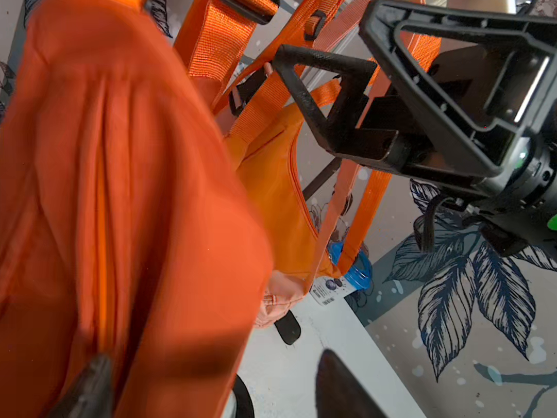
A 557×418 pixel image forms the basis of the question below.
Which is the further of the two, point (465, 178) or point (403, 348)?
point (403, 348)

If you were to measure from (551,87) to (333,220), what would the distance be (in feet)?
1.00

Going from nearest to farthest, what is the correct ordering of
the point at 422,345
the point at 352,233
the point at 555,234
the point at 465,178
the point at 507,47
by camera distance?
the point at 507,47 < the point at 465,178 < the point at 555,234 < the point at 352,233 < the point at 422,345

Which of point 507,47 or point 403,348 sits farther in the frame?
point 403,348

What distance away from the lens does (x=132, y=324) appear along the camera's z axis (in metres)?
0.10

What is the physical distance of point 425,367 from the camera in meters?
0.81

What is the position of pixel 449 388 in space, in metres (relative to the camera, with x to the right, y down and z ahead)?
(0.315, 0.317, 0.790)

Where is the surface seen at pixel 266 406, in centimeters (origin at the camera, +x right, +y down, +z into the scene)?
(-2.4, 25.1, 51.3)

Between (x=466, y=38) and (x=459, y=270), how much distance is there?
2.192 feet

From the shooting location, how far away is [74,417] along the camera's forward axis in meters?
0.07

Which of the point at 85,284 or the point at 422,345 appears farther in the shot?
the point at 422,345

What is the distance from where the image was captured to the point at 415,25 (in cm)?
14.7

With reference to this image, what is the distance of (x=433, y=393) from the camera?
807 millimetres

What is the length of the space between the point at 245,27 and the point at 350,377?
0.18 meters

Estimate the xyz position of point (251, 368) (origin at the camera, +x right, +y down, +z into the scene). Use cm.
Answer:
(-4.6, 21.4, 53.5)

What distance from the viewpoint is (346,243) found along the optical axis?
61.8cm

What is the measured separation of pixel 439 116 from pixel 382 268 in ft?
2.37

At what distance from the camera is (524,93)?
6.23 inches

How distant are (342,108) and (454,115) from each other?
0.367ft

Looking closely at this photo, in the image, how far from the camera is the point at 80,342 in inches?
3.89

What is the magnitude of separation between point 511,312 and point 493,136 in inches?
26.01

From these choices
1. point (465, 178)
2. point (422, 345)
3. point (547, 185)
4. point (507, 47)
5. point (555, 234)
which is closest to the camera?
point (507, 47)

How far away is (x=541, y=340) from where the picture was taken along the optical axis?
69.7 cm
